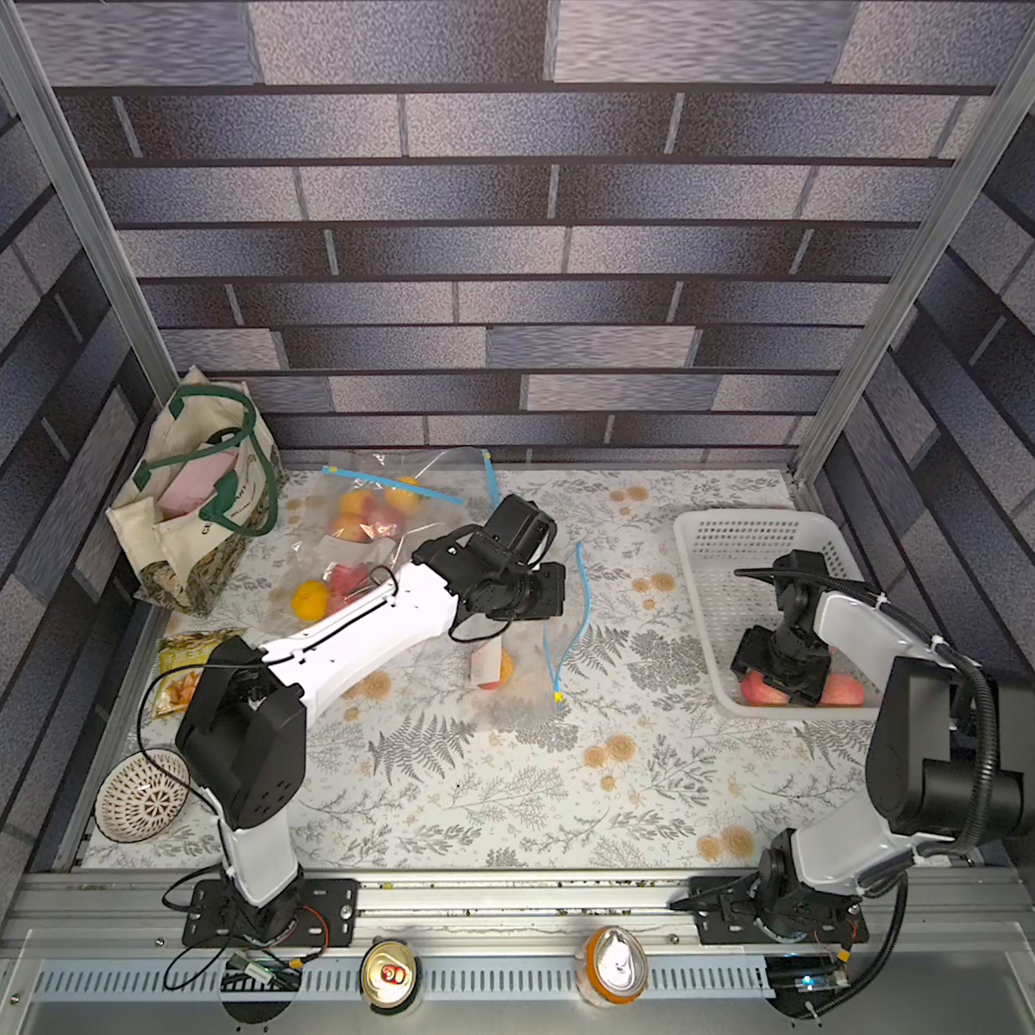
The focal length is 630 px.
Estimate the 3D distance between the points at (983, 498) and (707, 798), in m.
0.542
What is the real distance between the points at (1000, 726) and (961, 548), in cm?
50.6
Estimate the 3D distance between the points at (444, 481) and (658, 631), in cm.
48.6
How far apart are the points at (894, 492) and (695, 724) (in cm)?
50.8
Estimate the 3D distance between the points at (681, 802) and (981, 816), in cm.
46.5
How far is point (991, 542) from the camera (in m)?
0.816
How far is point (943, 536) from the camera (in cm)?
90.5
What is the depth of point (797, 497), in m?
1.226
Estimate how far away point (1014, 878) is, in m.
0.792
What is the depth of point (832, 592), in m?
0.664
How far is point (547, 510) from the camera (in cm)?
117.3
